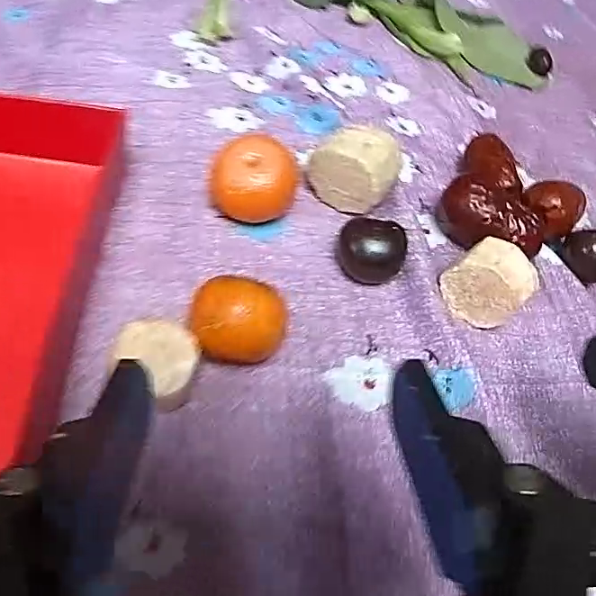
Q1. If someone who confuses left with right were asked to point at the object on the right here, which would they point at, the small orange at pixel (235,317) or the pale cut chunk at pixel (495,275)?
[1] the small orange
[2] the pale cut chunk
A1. [1] the small orange

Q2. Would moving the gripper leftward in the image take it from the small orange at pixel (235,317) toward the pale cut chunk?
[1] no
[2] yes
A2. [1] no

